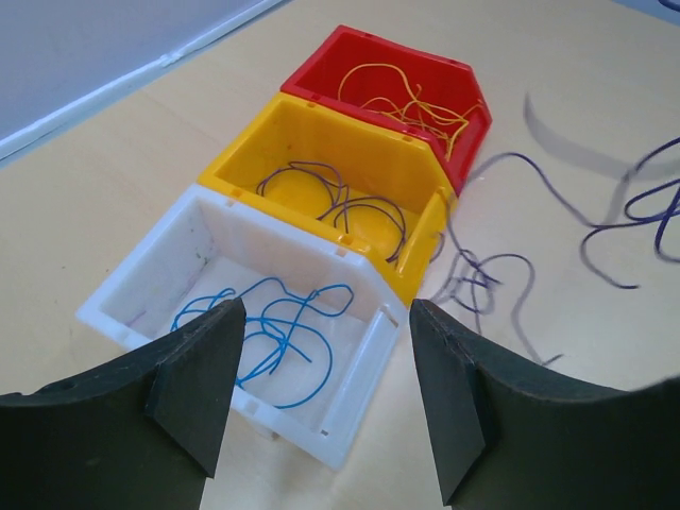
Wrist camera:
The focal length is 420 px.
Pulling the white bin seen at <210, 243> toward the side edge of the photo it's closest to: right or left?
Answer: Left.
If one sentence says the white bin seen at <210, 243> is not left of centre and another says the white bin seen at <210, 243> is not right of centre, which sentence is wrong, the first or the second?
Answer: The first.
